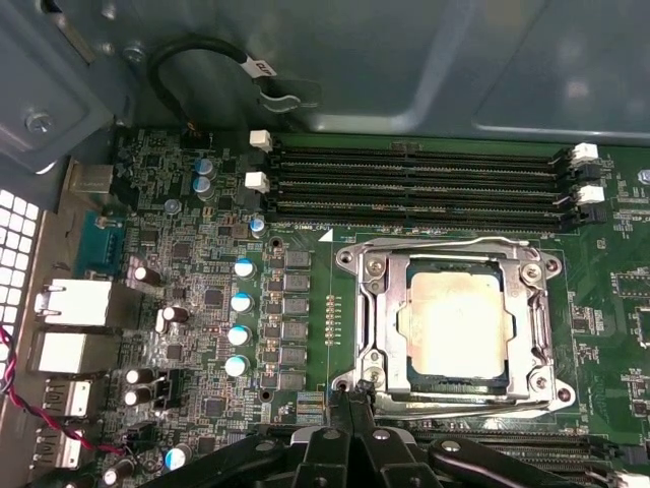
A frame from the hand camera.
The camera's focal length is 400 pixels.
### what's the real distance pixel (643, 142) to pixel (523, 43)
Measure in centimeters.
10.7 cm

### Give the depth of pixel (523, 43) relative to the camera. Measure in centimeters.
14.1 cm

### farther from camera: pixel (224, 258) or pixel (377, 43)?
Pixel (224, 258)

### Between pixel (409, 61) and pixel (643, 142), which is nearer the lens?
Pixel (409, 61)

### Please tell me the depth of pixel (196, 358) as seen from the camera. Measure in centimeters.
17.3 cm

